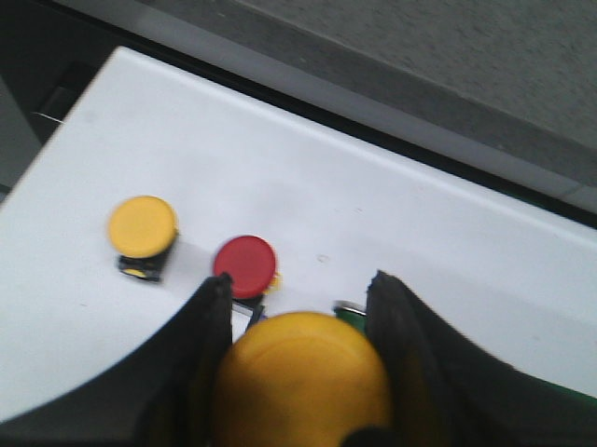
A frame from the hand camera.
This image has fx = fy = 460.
extra camera distance the surface at (386, 100) compared to the yellow button at (303, 368) - 25.4 centimeters.
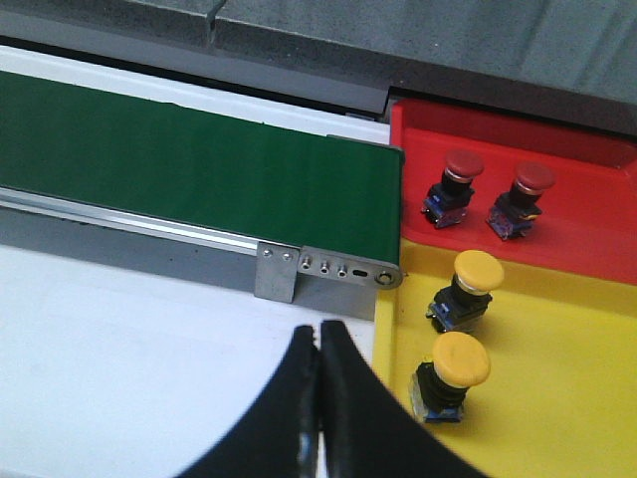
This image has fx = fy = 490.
extra camera distance the surface at (439, 204) compared to the yellow tray at (568, 388) - 9.7 centimeters.
